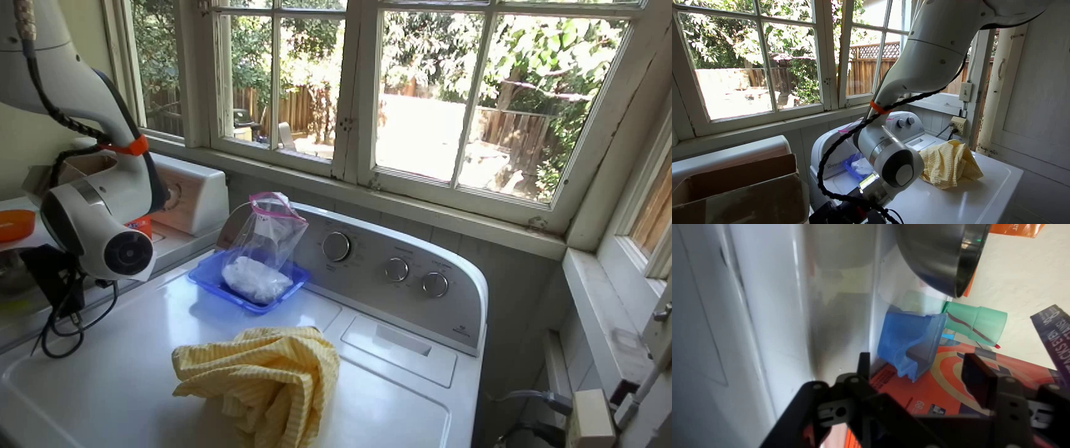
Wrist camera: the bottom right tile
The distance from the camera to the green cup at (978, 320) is 0.550 m.
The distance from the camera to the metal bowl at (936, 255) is 0.133 m.
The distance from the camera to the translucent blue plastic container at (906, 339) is 0.210 m.
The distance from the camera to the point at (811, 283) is 0.112 m.
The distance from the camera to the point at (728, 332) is 0.111 m.
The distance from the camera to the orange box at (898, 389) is 0.208 m.
